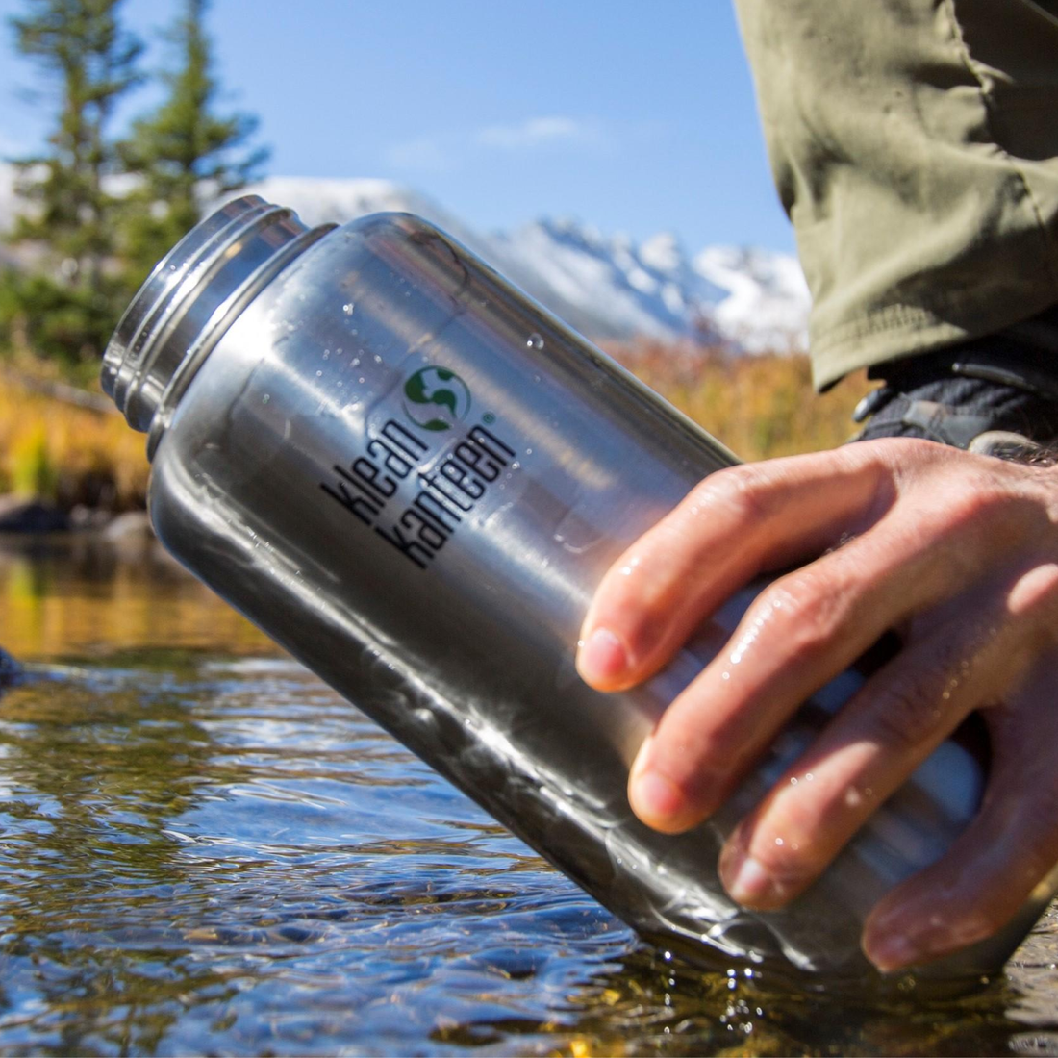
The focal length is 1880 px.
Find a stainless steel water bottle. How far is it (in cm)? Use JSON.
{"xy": [472, 552], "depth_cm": 40.2}
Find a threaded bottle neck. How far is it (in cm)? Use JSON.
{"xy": [197, 300], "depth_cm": 43.4}
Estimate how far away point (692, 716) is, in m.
0.369
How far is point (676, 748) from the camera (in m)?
0.370
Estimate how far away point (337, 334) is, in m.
0.414
